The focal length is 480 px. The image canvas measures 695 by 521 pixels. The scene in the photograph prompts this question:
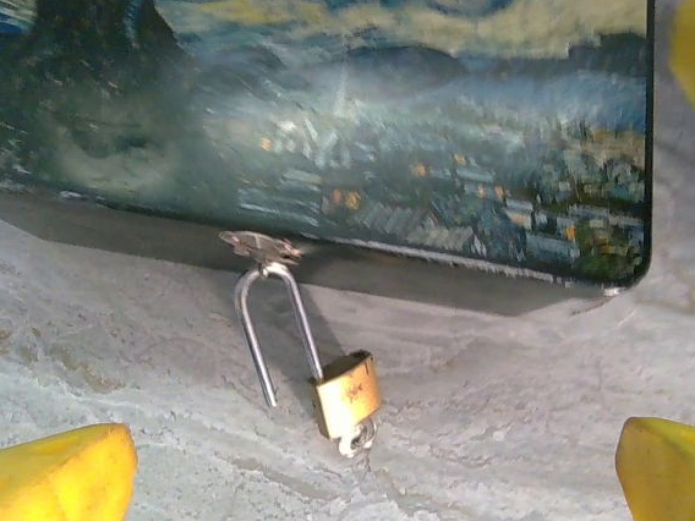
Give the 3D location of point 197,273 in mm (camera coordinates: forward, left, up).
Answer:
(223, 69, -6)

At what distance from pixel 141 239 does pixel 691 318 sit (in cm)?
25.5

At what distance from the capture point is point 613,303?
229 millimetres

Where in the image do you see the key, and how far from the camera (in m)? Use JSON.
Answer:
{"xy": [359, 438], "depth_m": 0.207}

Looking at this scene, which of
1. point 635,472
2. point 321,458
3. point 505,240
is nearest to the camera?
point 635,472

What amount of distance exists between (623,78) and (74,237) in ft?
0.722

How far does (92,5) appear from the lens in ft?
0.511

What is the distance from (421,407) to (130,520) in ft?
0.429

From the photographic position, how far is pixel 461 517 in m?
0.204

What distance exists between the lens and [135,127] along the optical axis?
0.147m

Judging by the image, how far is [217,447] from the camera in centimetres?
20.6

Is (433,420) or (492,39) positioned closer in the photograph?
(492,39)

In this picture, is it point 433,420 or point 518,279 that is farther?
point 433,420

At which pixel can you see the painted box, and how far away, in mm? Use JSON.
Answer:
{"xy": [335, 109], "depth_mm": 151}

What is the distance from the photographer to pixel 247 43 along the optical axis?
0.155 m

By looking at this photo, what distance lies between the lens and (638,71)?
0.523 ft

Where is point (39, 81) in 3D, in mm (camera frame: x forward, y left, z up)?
(149, 93, 54)

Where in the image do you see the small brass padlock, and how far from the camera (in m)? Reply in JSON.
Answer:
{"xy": [346, 394], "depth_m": 0.191}

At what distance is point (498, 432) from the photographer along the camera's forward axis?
21.3cm

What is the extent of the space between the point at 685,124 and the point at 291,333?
23.9 centimetres
